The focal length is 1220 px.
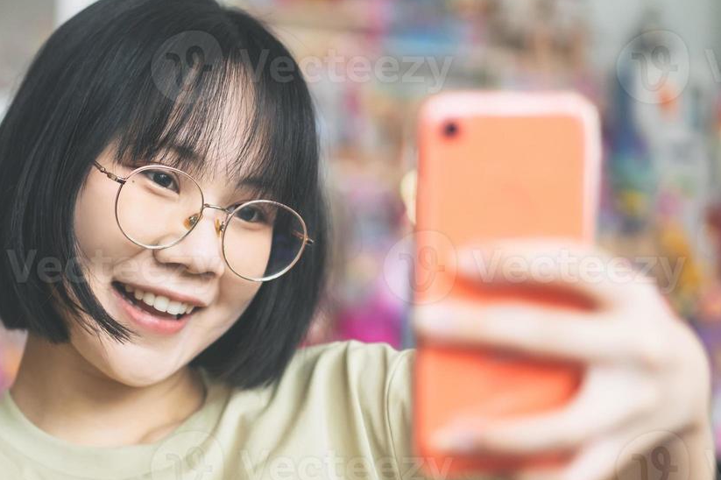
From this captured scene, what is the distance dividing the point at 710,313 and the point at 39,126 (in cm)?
175

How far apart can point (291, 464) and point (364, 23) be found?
1677 mm

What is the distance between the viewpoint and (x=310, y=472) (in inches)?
38.0

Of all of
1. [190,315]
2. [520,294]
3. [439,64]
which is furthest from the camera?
[439,64]

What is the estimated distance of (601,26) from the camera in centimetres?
274

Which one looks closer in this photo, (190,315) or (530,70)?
(190,315)

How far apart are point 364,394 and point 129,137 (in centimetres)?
28

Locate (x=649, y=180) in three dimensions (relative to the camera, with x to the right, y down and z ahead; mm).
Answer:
(604, -124, 2647)

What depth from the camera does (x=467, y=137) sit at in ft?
1.95

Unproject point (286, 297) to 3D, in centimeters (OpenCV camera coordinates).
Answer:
(-6, 5, 105)

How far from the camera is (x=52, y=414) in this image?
3.28 ft

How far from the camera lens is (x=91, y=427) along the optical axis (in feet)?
3.27

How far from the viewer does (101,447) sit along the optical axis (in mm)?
976

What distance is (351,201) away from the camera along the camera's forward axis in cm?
248

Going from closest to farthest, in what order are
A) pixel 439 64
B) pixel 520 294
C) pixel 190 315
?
pixel 520 294
pixel 190 315
pixel 439 64

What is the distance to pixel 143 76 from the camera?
0.92 metres

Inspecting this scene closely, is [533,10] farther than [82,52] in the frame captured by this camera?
Yes

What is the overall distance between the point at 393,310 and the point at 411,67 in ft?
1.73

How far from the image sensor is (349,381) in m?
1.01

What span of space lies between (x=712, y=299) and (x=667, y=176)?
1.11 ft

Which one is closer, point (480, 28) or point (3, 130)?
point (3, 130)

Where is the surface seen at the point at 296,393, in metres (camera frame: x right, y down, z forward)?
(-0.05, 0.13, 1.04)

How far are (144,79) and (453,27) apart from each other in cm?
175
